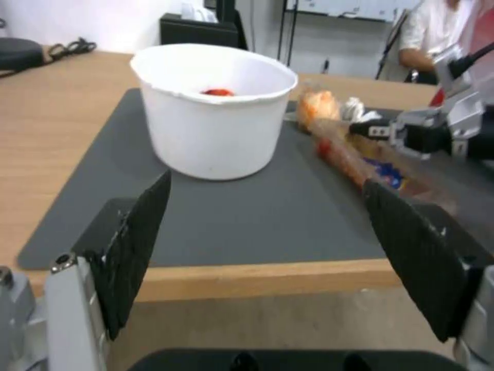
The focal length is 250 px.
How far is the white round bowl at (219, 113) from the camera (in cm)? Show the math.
Actual size ≈ 18.2 cm
Opposite edges: (143, 102), (281, 122)
Size in the image = √((281 − 143)² + (122 − 102)²) = 139 px
Distance from the camera = focal length × actual size ÷ size in the image = 250 × 18.2 ÷ 139 = 32.7 cm
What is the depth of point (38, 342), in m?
0.07
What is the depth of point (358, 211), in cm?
33.1
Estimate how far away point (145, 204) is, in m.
0.10
